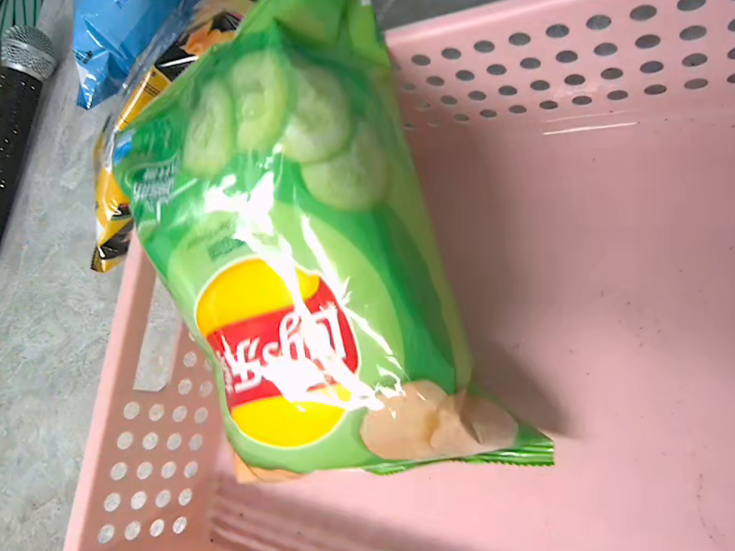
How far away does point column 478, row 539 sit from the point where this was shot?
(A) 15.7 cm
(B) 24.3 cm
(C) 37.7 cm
B

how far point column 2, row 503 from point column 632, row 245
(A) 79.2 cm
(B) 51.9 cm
B

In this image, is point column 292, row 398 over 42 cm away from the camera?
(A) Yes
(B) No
B

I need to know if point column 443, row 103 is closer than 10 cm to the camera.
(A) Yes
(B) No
B

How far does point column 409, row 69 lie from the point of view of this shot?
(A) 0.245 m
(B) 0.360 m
A

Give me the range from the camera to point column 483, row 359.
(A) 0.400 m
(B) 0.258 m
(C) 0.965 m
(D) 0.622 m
B

